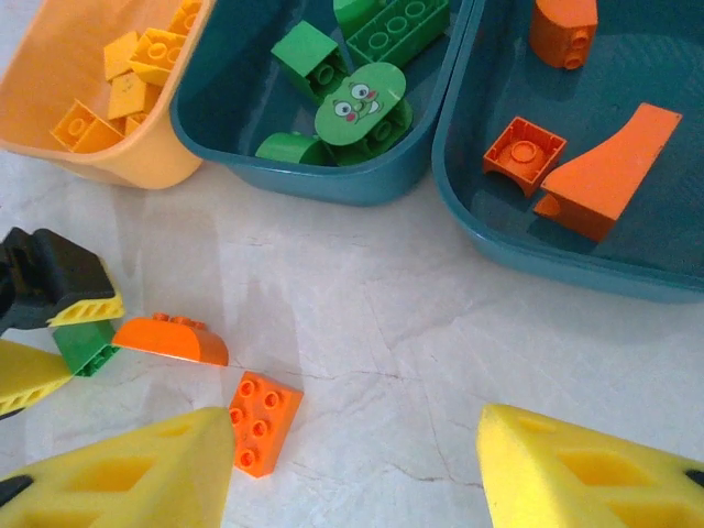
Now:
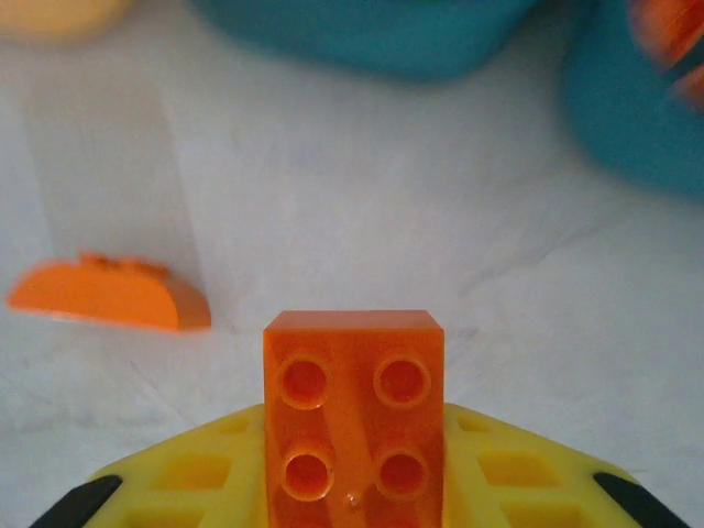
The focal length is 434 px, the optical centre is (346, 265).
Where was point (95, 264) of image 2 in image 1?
[161, 320]
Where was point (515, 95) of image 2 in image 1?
[433, 210]
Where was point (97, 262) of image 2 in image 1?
[162, 318]
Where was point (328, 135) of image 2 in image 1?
[310, 241]
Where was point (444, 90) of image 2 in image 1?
[386, 209]
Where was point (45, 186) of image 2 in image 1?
[144, 274]
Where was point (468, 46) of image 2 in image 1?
[374, 189]
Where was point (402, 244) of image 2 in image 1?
[351, 312]
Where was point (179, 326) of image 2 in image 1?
[201, 359]
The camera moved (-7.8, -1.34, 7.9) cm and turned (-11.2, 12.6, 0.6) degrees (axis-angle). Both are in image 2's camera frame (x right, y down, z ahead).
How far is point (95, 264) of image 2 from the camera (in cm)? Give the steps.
Same point in image 1: (161, 320)
Lens distortion: small
Corrected for the turn = (161, 320) rotated by (11.2, -12.6, -0.6) degrees = (36, 239)
Shift in x = 36 - 95 = -59 px
Pixels from centre = 36 - 346 = -310 px
Depth = (focal length * move right - pixels from centre * move ahead) / shift = (434 * (-7.8) - (-310) * 7.9) / (-59) = (-3385.2 - (-2449)) / (-59) = -936.2 / (-59) = 15.9 cm
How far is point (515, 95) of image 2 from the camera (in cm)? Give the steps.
Same point in image 1: (433, 210)
Lens distortion: small
Corrected for the turn = (433, 210) rotated by (11.2, -12.6, -0.6) degrees = (337, 122)
Shift in x = 337 - 515 = -178 px
Pixels from centre = 337 - 346 = -9 px
Depth = (focal length * move right - pixels from centre * move ahead) / shift = (434 * (-7.8) - (-9) * 7.9) / (-178) = (-3385.2 - (-71.1)) / (-178) = -3314.1 / (-178) = 18.6 cm
